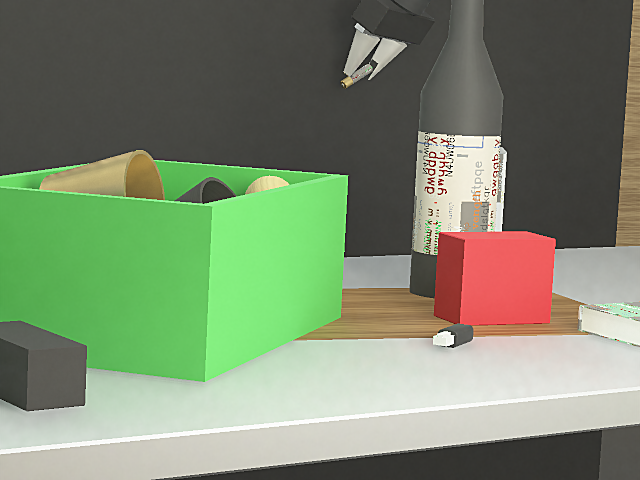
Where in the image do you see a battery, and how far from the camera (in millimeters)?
[356, 76], 2022 millimeters

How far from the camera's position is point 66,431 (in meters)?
1.03

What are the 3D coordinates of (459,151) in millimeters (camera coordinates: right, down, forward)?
(126, -80, 1569)

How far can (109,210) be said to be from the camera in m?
1.19

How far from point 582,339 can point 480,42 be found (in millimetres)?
313

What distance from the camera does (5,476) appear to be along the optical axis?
0.98 m

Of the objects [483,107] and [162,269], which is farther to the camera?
[483,107]

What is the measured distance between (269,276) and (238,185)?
0.20m

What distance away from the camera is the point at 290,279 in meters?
1.33

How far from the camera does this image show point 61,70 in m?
1.85

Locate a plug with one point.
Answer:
[454,335]

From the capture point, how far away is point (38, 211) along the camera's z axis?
3.961 ft

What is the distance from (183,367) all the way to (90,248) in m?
0.10

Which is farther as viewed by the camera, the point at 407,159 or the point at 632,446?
the point at 632,446

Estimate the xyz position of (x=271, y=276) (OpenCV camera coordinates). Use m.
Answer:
(-0.036, 0.027, 1.290)

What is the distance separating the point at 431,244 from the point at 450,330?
239 millimetres

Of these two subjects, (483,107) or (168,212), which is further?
(483,107)

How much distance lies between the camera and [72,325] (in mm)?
1208

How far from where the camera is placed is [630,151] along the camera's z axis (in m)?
5.05
